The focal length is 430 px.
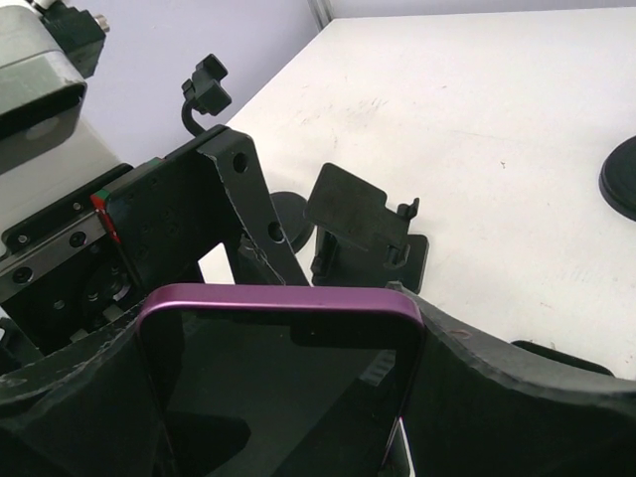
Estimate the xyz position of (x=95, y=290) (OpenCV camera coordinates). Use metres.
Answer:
(-0.086, 0.020, 0.160)

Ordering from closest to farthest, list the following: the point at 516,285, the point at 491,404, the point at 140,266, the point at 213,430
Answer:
1. the point at 491,404
2. the point at 213,430
3. the point at 140,266
4. the point at 516,285

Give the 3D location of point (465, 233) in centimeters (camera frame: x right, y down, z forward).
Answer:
(14.7, -0.5, 44.2)

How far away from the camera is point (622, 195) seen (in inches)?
15.50

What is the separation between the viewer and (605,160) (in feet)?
1.40

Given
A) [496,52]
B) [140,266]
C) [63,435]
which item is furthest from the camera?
[496,52]

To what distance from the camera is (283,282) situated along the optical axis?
0.18m

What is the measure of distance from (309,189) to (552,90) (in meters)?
0.31

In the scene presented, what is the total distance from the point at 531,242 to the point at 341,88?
1.375ft

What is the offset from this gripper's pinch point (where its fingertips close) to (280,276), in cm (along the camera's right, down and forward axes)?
(-0.3, -0.3, 2.8)

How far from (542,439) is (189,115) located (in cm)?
40.8

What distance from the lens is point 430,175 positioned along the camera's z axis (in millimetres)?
511

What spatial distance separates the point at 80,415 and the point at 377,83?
680 millimetres

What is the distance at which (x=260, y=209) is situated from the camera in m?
0.17

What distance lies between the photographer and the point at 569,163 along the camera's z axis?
450mm

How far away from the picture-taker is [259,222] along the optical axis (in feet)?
0.57

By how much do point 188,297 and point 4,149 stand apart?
67 millimetres

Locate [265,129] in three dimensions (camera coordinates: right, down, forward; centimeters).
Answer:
(-8.9, -18.2, 71.6)

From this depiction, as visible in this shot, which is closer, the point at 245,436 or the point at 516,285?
the point at 245,436

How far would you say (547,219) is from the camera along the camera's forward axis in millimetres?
419

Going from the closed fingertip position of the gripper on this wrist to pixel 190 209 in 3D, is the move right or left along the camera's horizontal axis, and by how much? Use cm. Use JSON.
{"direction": "left", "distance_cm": 3.8}

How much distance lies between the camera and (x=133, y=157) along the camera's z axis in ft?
2.35

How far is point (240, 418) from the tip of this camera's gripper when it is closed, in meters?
0.04

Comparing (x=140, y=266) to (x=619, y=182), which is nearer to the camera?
(x=140, y=266)

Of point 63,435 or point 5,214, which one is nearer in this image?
point 63,435

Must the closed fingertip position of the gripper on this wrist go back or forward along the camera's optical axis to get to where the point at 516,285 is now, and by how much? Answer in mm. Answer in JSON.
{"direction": "forward", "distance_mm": 239}
